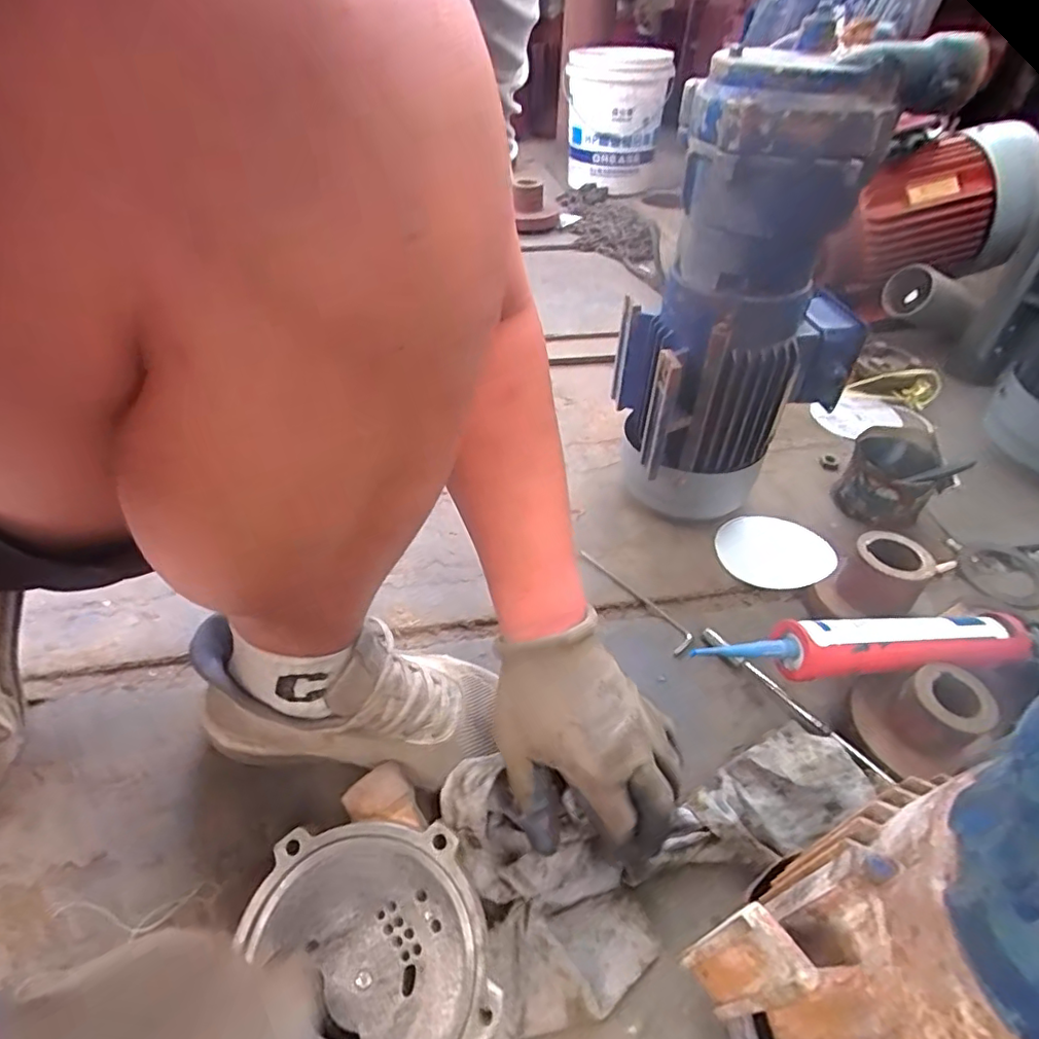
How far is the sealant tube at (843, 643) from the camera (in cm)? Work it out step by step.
Edge pixels: (689, 654), (1038, 643)
True span ≈ 31.8 cm
Span in the image = √((1038 − 689)² + (654 − 643)²) = 349 px
Focal length ≈ 590 px
Distance = focal length × true span ÷ span in the image = 590 × 31.8 ÷ 349 = 53.8 cm
